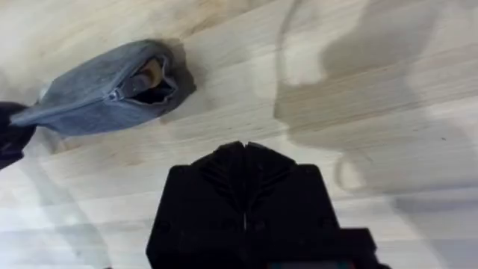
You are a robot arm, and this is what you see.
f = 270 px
**From the image, estimate how long the bag really is. Measure in mm.**
181

**What's the minimum gripper opening that fits around the bag (mm)?**
85

**How far into the scene is the bag, counting from the camera (mm)?**
273

**How far is the table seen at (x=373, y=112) to the bag seen at (x=97, y=94) (mm)?**
276

